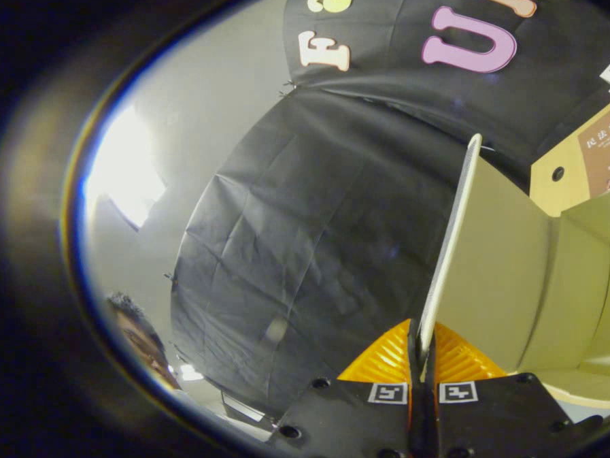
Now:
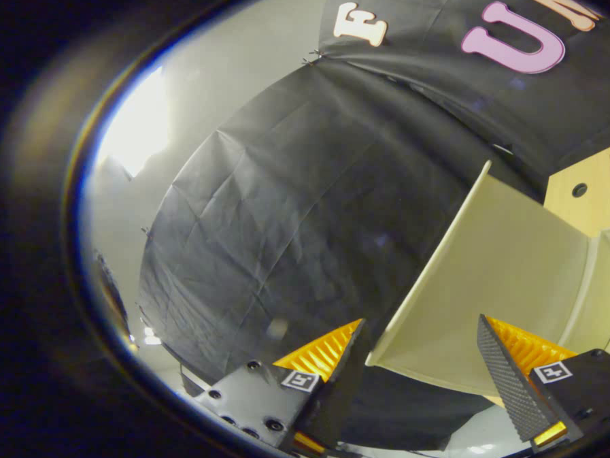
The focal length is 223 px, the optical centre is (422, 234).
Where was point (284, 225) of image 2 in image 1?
[300, 253]
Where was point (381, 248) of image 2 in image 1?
[391, 259]
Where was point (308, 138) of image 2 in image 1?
[304, 170]
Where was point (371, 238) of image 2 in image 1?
[379, 252]
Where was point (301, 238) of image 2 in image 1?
[317, 262]
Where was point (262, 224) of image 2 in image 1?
[280, 255]
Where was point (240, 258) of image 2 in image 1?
[265, 286]
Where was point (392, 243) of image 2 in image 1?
[399, 253]
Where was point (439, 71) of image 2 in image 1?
[407, 87]
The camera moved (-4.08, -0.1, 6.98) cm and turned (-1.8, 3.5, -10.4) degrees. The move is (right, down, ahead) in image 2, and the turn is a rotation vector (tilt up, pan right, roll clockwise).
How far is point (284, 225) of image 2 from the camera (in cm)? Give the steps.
Match in image 1: (300, 253)
Lens distortion: too large to triangulate
Estimated depth ≈ 63.0 cm
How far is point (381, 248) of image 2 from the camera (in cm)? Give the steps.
Match in image 1: (391, 259)
Lens distortion: small
Corrected for the turn = (391, 259) rotated by (1.8, -3.5, 10.4) degrees = (374, 245)
Shift in x = 374 - 381 = -7 px, too small to triangulate
Estimated depth ≈ 68.8 cm
